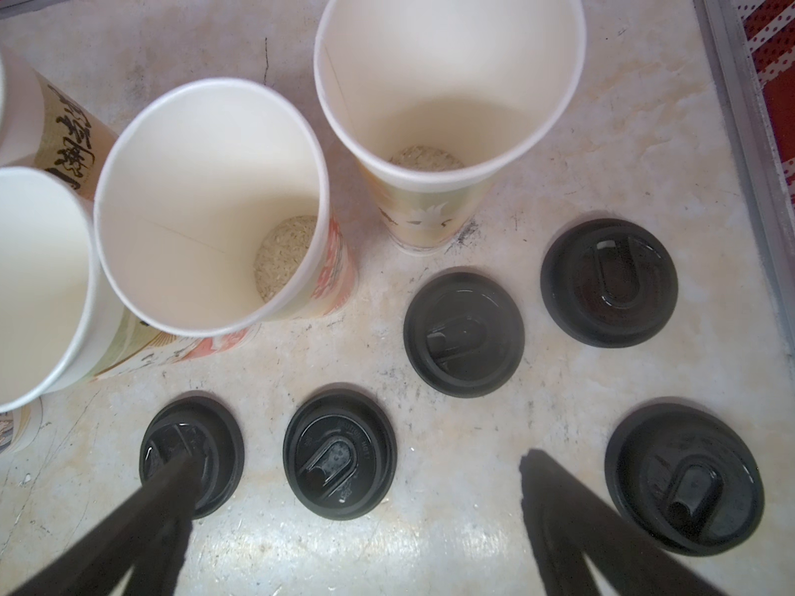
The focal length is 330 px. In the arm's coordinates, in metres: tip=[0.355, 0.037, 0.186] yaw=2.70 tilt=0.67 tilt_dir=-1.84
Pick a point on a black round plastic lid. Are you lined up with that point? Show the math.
Black round plastic lid: at (340, 437)
Where the gripper would land if lowered straight down: (387, 406)
Gap right in the image ≈ -0.035 m
Gap up in the image ≈ -0.020 m
Image right, in the arm's axes = (cos(yaw), sin(yaw)) = (cos(2.70), sin(2.70)) = (-0.904, 0.427)
Image up, in the arm's axes = (-sin(yaw), cos(yaw)) = (-0.427, -0.904)
Move = gap right × image right + gap up × image up = -0.035 × (-0.904, 0.427) + (-0.020) × (-0.427, -0.904) = (0.040, 0.003) m
Goal = tip + move = (0.355, 0.037) + (0.040, 0.003) = (0.395, 0.040) m
Distance to move = √(0.040² + 0.003²) = 0.040 m
Lined up (within 0.02 m)? 0.040 ≥ 0.02, so no
